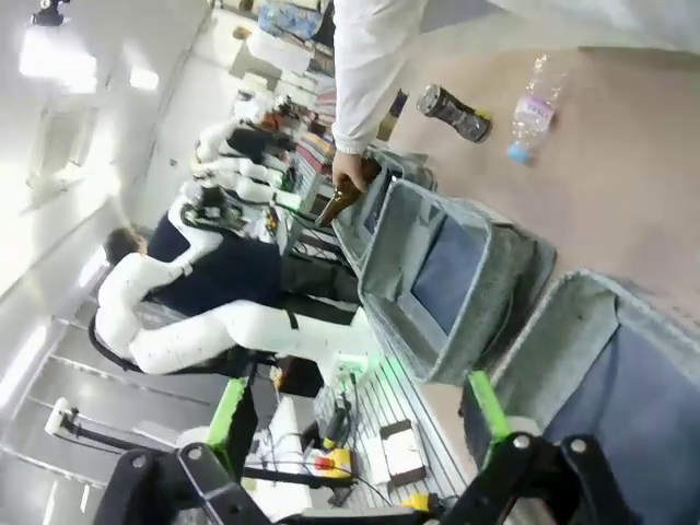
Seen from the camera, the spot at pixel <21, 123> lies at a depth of 224 centimeters.
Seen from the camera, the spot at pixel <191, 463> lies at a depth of 9 centimeters.
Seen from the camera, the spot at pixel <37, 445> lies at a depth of 258 centimeters.
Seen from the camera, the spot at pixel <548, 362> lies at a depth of 38 centimeters.
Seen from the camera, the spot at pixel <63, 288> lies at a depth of 375 centimeters.
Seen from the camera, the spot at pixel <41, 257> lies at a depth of 320 centimeters.
